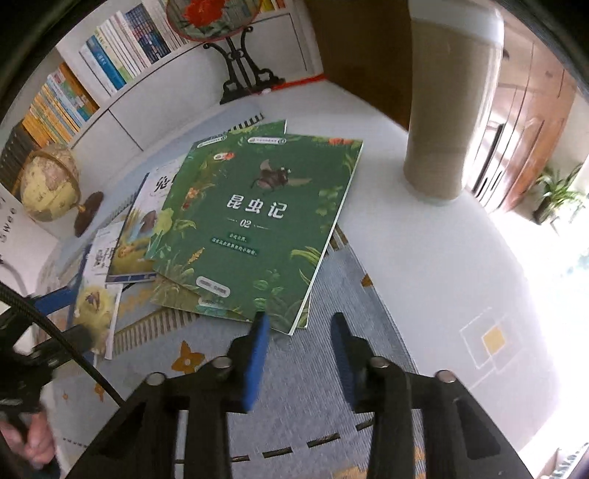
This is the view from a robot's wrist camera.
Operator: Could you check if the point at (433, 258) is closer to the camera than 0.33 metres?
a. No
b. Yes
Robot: b.
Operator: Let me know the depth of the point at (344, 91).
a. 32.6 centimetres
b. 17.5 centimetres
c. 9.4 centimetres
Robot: a.
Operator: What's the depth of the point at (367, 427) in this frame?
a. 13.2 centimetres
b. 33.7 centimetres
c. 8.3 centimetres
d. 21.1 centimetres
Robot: a.
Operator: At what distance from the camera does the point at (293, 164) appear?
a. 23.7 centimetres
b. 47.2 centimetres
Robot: a.
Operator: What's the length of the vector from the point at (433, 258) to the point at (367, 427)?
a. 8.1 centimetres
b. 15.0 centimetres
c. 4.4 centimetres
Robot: b.
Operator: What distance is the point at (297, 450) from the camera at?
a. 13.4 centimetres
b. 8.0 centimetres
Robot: a.
